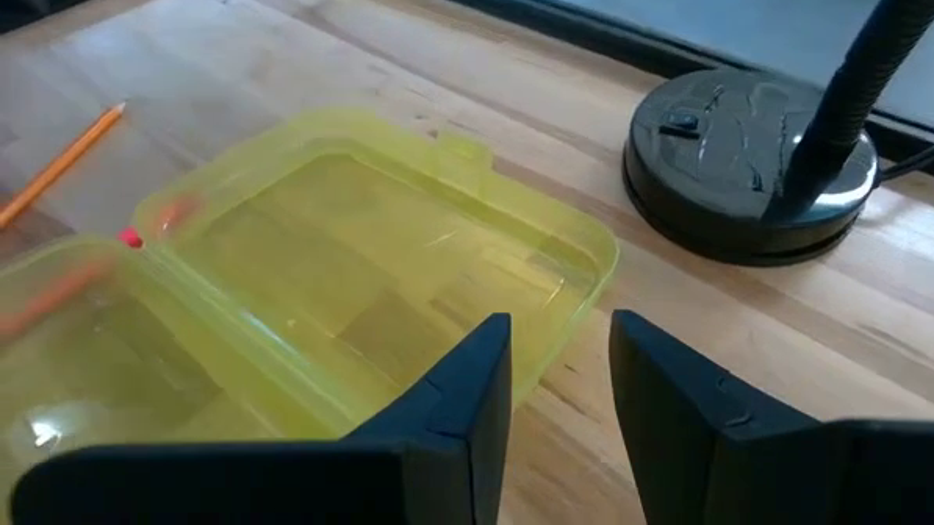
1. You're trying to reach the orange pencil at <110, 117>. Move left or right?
Left for the orange pencil at <110, 117>.
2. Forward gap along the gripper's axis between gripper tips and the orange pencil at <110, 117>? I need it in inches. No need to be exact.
About 10in along the axis.
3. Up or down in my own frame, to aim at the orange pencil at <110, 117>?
Up, in its own frame.
